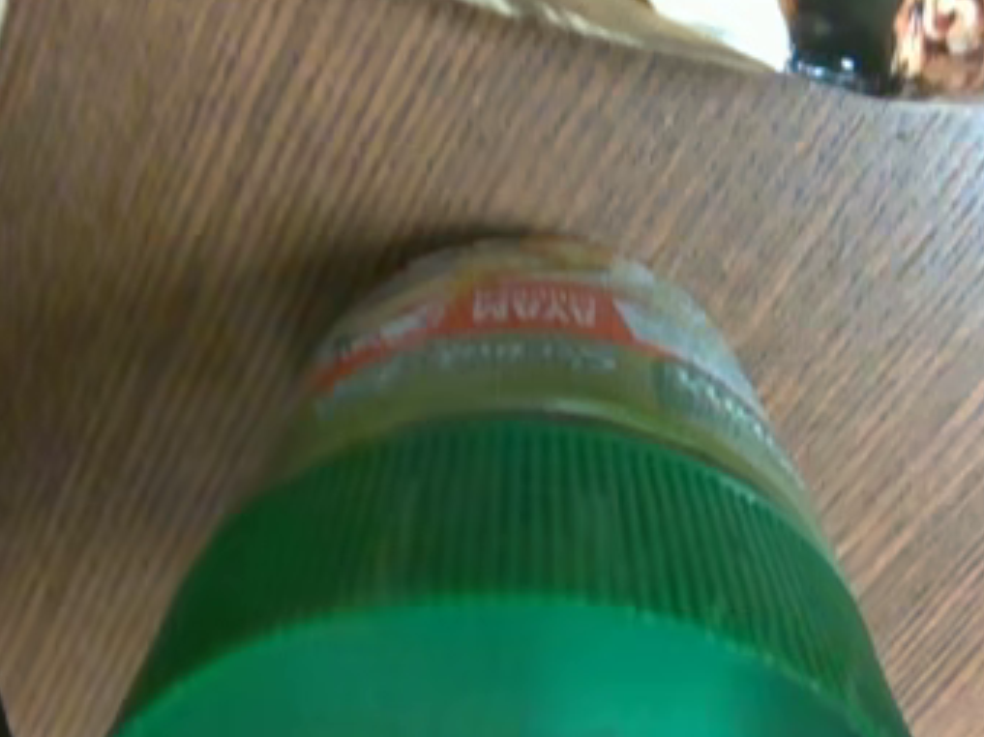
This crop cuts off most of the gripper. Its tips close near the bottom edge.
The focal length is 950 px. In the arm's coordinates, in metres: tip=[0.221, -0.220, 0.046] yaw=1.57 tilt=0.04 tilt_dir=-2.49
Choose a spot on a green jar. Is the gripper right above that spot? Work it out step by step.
Green jar: pixel (509, 694)
Where the gripper would land: (521, 465)
Error right in the image ≈ 0.001 m
Error up in the image ≈ 0.028 m, ignoring height (the point only appears below the landing spot because of the viewpoint)
Image right, in the arm's axes = (cos(yaw), sin(yaw)) = (cos(1.57), sin(1.57)) = (0.001, 1.000)
Image up, in the arm's axes = (-sin(yaw), cos(yaw)) = (-1.000, 0.001)
Move = error right × image right + error up × image up = 0.001 × (0.001, 1.000) + 0.028 × (-1.000, 0.001) = (-0.028, 0.001) m
Target = tip + move = (0.221, -0.220) + (-0.028, 0.001) = (0.193, -0.219) m
Length of the move = √((-0.028)² + 0.001²) = 0.028 m
Lined up (within 0.02 m)? 0.028 ≥ 0.02, so no
